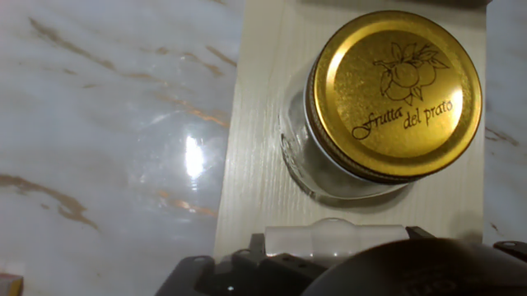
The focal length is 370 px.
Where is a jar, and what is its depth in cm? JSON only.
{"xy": [381, 109], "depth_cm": 14.7}
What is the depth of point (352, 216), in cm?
23.1
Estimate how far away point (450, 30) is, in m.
0.26
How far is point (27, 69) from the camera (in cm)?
35.8
